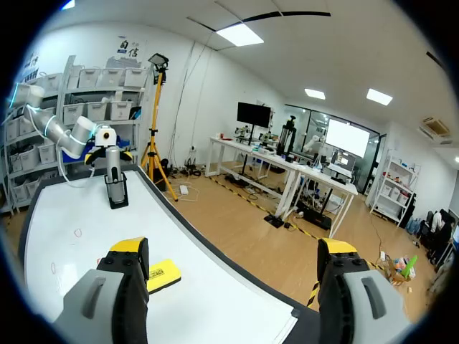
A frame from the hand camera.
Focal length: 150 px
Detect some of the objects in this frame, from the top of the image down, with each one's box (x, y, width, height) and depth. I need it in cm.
white storage bin: [124, 67, 23, 20]; 119.0 cm
yellow tripod: [141, 70, 37, 131]; 165.8 cm
white storage bin: [110, 101, 23, 19]; 127.2 cm
black monitor: [237, 102, 33, 26]; 233.3 cm
white projection screen: [326, 119, 43, 39]; 149.4 cm

